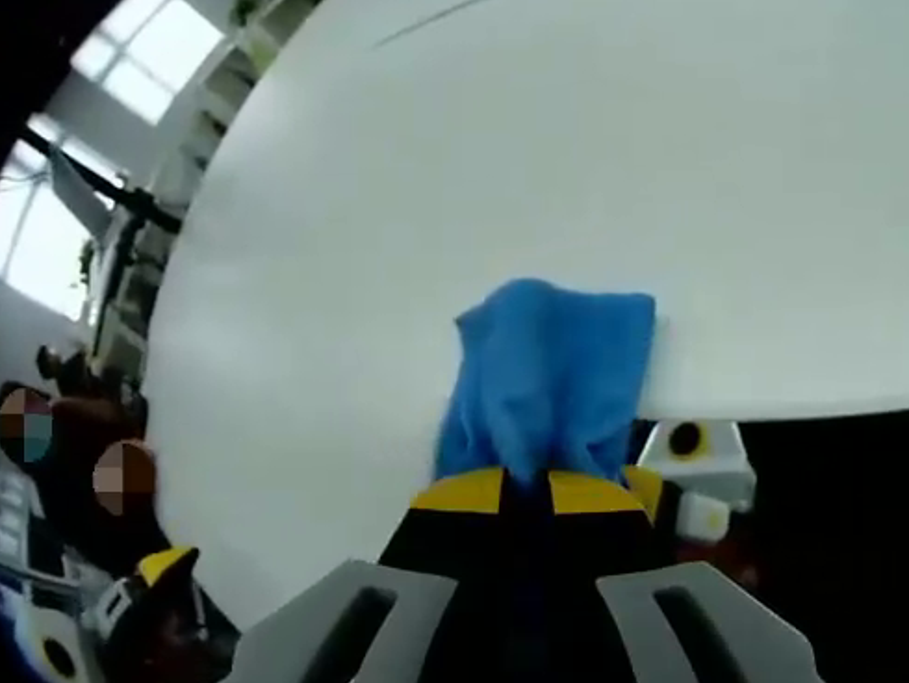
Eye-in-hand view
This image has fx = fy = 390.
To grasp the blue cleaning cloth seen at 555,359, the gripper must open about 5.7 centimeters.
